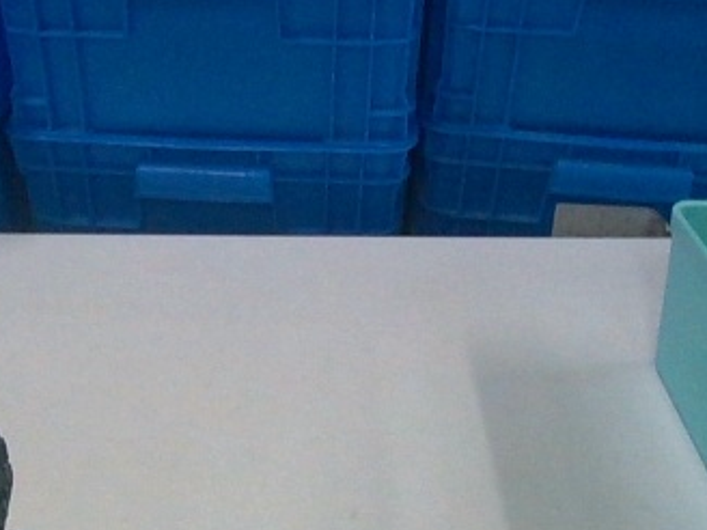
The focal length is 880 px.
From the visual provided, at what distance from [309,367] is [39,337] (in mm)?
166

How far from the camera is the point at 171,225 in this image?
2.238 ft

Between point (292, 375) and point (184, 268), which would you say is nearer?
point (292, 375)

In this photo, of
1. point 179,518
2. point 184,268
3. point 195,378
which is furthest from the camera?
point 184,268

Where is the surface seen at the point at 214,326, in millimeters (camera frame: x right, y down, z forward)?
(-86, 38, 537)

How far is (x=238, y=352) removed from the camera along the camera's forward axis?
1.695ft

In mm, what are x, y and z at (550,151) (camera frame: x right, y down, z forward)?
(152, -88, 685)

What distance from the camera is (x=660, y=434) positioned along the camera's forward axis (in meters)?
0.47

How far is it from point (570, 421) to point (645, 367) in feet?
0.24

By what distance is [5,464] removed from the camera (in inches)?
3.85

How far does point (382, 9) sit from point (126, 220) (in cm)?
26.1

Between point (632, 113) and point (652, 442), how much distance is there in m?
0.30

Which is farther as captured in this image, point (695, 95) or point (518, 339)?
point (695, 95)

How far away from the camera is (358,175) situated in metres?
0.66

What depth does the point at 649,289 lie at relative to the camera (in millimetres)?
589

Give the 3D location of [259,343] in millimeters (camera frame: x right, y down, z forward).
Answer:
(-56, 47, 524)

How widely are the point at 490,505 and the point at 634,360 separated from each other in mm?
151

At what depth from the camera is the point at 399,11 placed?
23.68 inches

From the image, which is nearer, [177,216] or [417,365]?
[417,365]

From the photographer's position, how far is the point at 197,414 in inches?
18.44

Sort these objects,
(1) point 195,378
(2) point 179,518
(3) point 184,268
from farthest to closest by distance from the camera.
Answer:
1. (3) point 184,268
2. (1) point 195,378
3. (2) point 179,518

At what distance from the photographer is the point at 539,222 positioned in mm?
721

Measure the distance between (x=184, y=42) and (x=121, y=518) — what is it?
0.34 metres
